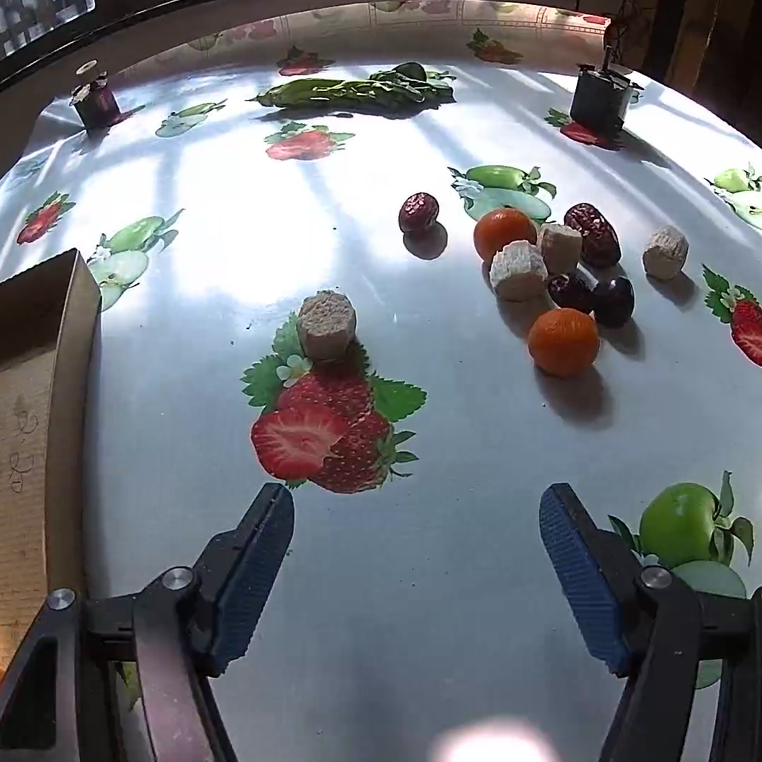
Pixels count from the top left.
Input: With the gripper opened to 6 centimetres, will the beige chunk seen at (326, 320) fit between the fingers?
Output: Yes.
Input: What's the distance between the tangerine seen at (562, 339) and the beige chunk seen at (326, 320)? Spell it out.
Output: Ten centimetres.
